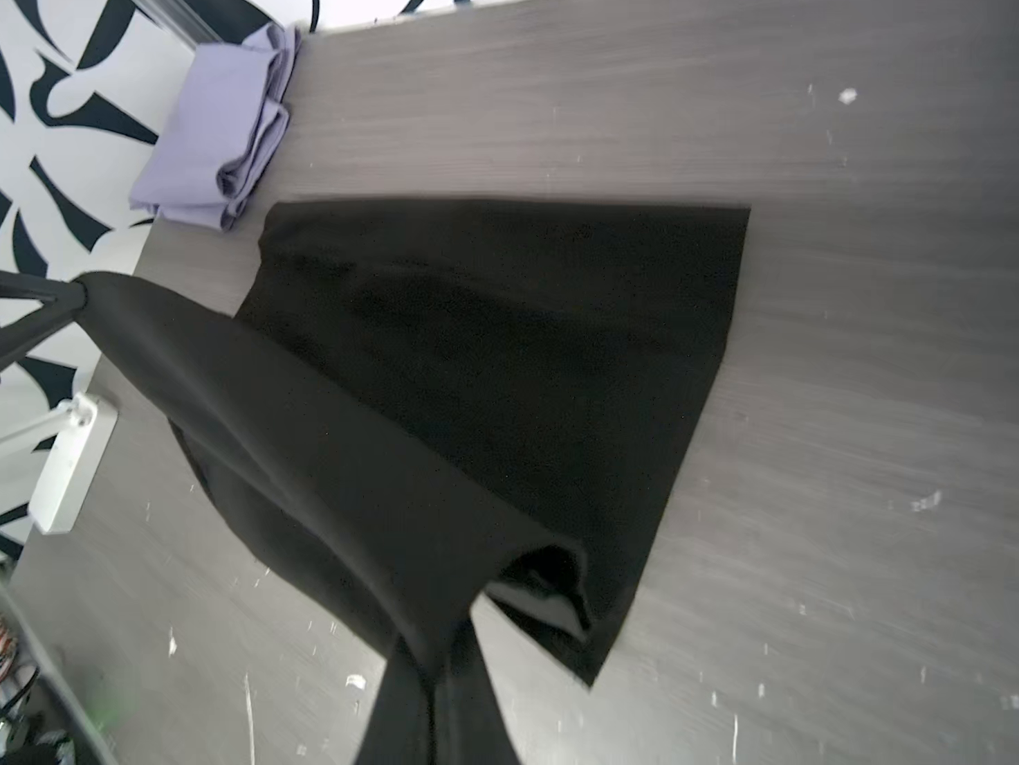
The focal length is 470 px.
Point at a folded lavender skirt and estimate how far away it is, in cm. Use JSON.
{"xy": [218, 142], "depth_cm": 55.0}
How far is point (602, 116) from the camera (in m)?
0.352
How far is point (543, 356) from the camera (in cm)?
32.1
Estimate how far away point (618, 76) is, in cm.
35.5
